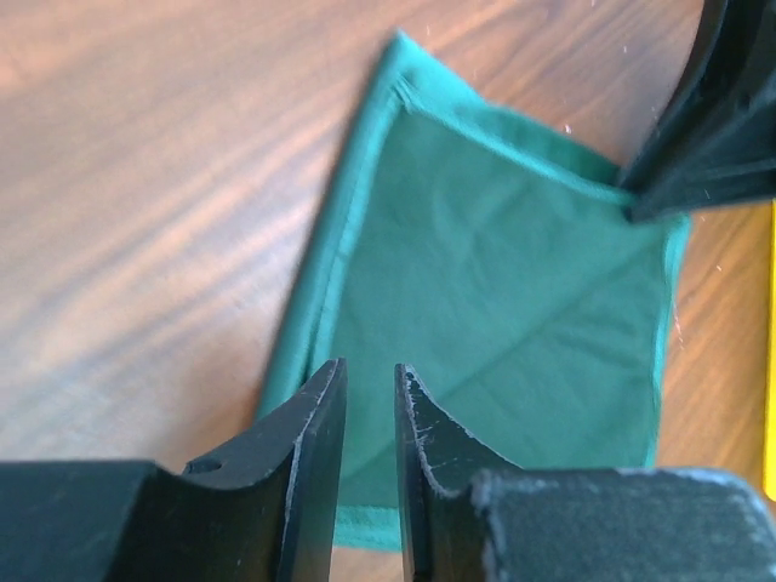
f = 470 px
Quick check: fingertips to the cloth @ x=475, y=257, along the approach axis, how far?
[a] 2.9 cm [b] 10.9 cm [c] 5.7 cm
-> b
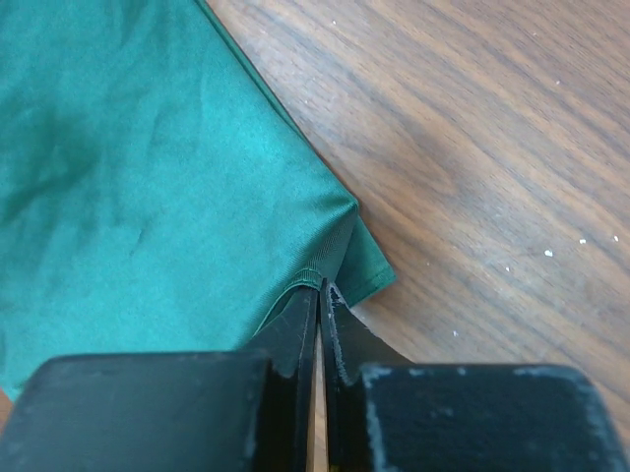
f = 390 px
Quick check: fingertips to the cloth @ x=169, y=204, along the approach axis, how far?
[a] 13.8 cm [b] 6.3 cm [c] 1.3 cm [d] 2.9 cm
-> b
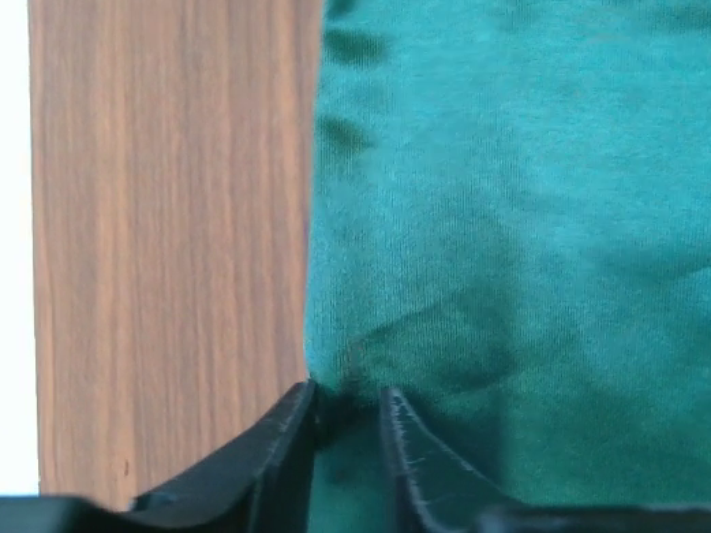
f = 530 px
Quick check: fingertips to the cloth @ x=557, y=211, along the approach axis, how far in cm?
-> 2.7 cm
